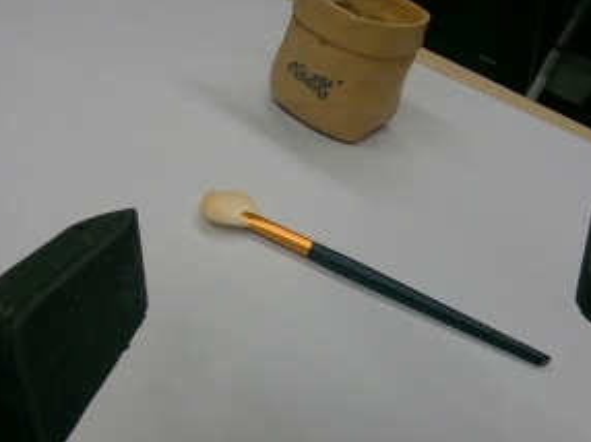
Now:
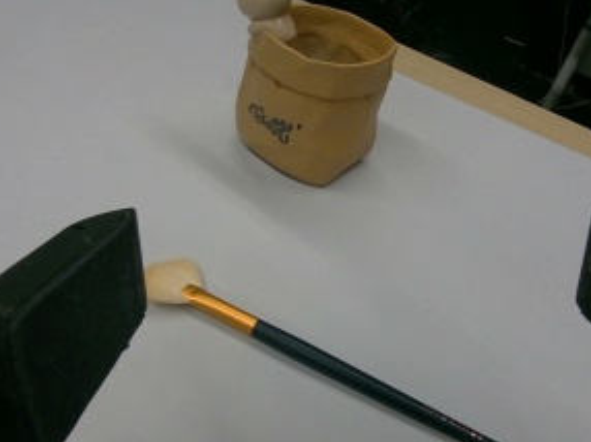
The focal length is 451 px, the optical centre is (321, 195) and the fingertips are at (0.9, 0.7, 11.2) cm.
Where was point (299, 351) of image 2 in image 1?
[355, 270]
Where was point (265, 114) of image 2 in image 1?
[306, 71]
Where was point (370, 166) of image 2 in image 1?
[392, 131]
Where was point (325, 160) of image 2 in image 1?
[358, 117]
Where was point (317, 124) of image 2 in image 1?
[357, 81]
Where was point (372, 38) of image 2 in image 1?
[403, 10]
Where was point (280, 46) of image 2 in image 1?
[329, 5]
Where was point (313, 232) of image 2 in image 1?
[348, 180]
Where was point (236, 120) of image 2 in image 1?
[270, 83]
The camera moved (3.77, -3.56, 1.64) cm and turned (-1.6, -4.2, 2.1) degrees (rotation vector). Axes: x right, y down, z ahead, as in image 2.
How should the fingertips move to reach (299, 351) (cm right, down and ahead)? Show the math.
Match in image 1: (355, 270)
Lens distortion: small
Corrected for the turn = (355, 270) rotated by (1.6, 4.2, -2.1) degrees = (391, 256)
Disparity in y = 256 - 351 = -95 px
Pixels from centre = 256 - 195 = 61 px
Depth = (focal length * move down - pixels from centre * move ahead) / disparity = (451 * (-3.56) - 61 * 1.64) / (-95) = (-1605.56 - 100.04) / (-95) = -1705.6 / (-95) = 18.0 cm
Right of the camera = (x - centre x) * depth / focal length = (299 - 321) * 18.0 / 451 = -0.9 cm
Down from the camera = (y - centre y) * depth / focal length = (351 - 195) * 18.0 / 451 = 6.2 cm
Offset = (right, down, depth) - fingertips = (-0.9, 6.2, 18.0) - (0.9, 0.7, 11.2) = (-1.8, 5.5, 6.8) cm
Between the fingers? no
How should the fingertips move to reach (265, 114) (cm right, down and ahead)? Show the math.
Match in image 1: (306, 71)
Lens distortion: small
Corrected for the turn = (306, 71) rotated by (1.6, 4.2, -2.1) degrees = (334, 57)
Disparity in x = 334 - 265 = 69 px
Pixels from centre = 334 - 321 = 13 px
Depth = (focal length * move right - pixels from centre * move ahead) / disparity = (451 * 3.77 - 13 * 1.64) / 69 = (1700.27 - 21.32) / 69 = 1678.95 / 69 = 24.3 cm
Right of the camera = (x - centre x) * depth / focal length = (265 - 321) * 24.3 / 451 = -3.0 cm
Down from the camera = (y - centre y) * depth / focal length = (114 - 195) * 24.3 / 451 = -4.4 cm
Offset = (right, down, depth) - fingertips = (-3.0, -4.4, 24.3) - (0.9, 0.7, 11.2) = (-3.9, -5.1, 13.1) cm
Between the fingers? no
